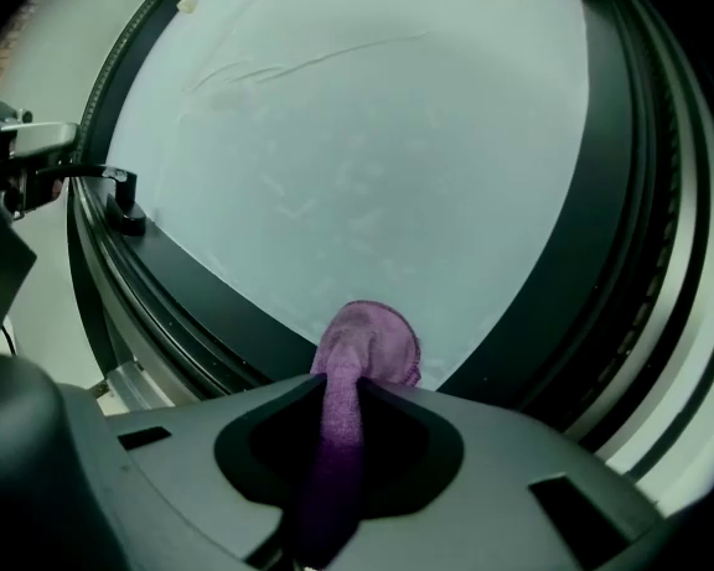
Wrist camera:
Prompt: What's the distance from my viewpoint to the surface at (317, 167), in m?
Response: 0.118m

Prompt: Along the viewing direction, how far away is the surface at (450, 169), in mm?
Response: 103mm

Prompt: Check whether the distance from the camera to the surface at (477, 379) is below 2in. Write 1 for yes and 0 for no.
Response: 0

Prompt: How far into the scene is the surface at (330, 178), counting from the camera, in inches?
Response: 4.7in

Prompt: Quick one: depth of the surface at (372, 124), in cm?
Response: 10.4cm

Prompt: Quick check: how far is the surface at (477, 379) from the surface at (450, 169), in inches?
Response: 6.1in

